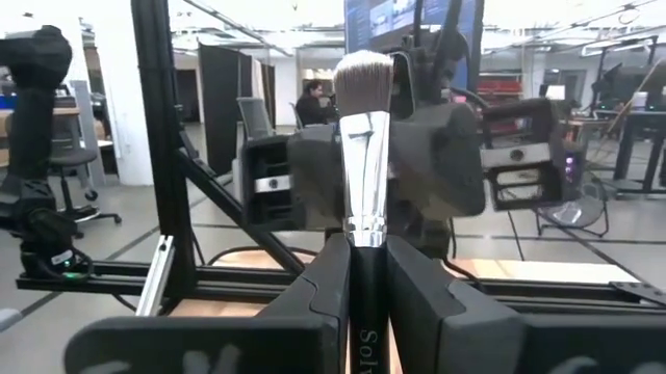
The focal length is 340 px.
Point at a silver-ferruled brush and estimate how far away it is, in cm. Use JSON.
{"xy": [364, 69], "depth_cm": 10.5}
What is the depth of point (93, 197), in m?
3.370
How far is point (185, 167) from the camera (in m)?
0.466
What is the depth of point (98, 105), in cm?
372.9
